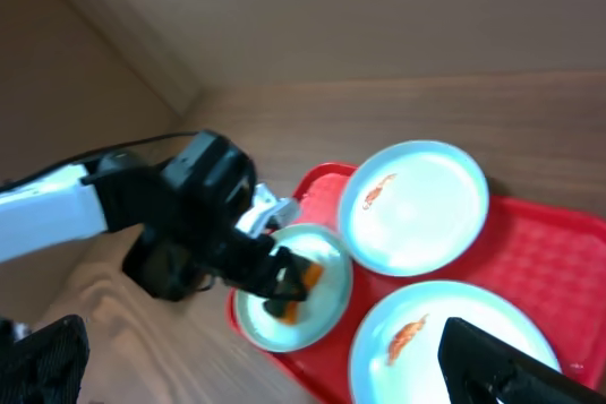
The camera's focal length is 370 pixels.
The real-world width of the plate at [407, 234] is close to 18.1cm.
